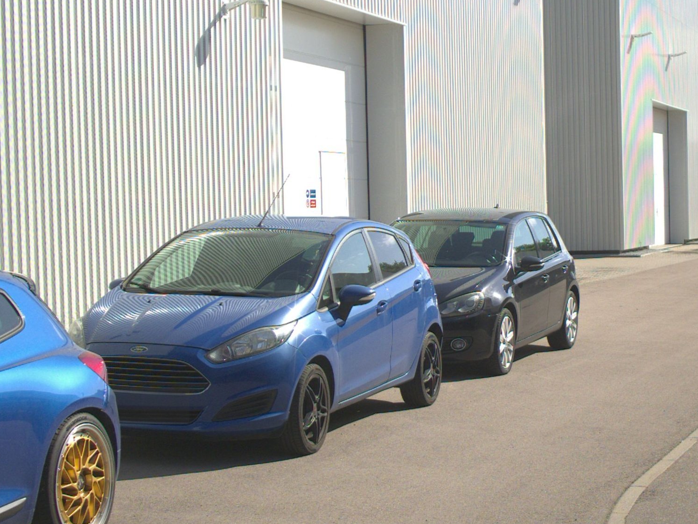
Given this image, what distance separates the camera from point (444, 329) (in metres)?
12.4

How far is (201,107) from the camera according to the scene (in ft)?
61.7

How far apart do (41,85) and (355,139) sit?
10.1 meters

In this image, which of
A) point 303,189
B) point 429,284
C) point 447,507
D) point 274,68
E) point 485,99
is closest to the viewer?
point 447,507

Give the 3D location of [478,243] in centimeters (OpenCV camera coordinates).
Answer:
(138, -20, 1710)

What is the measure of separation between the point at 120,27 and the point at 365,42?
358 inches

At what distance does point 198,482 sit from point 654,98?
1474 inches

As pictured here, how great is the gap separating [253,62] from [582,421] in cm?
955

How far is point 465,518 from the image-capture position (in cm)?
812

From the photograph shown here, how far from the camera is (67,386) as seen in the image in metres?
7.03

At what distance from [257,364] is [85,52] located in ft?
25.2

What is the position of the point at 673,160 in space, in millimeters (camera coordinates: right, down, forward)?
(10432, -3233, 51372)

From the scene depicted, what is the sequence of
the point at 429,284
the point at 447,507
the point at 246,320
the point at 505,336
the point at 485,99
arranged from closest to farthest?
the point at 447,507 < the point at 246,320 < the point at 429,284 < the point at 505,336 < the point at 485,99

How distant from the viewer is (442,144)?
89.2ft

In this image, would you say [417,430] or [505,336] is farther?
[505,336]

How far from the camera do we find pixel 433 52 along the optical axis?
26792 millimetres

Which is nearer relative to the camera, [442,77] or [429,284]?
[429,284]

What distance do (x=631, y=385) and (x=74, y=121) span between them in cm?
622

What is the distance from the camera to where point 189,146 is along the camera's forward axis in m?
18.5

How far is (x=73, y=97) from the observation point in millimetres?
16087

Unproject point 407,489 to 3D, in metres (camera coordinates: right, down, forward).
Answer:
(0.33, 1.28, 9.10)

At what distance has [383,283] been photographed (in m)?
11.4

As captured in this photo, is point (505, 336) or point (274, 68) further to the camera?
point (274, 68)
